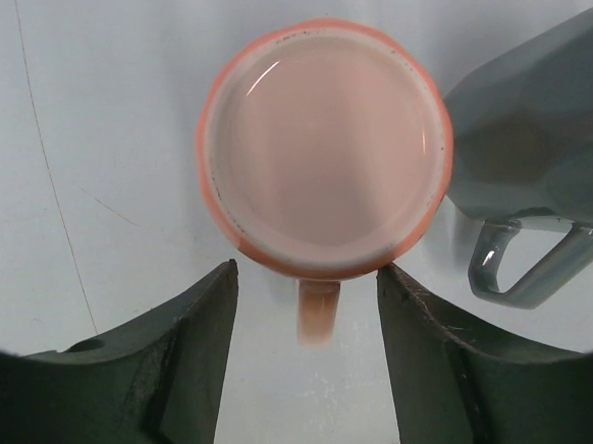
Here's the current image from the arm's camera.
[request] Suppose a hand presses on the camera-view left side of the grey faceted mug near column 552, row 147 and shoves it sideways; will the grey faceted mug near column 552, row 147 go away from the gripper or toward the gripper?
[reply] away from the gripper
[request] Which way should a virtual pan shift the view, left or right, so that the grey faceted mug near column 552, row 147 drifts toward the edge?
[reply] left
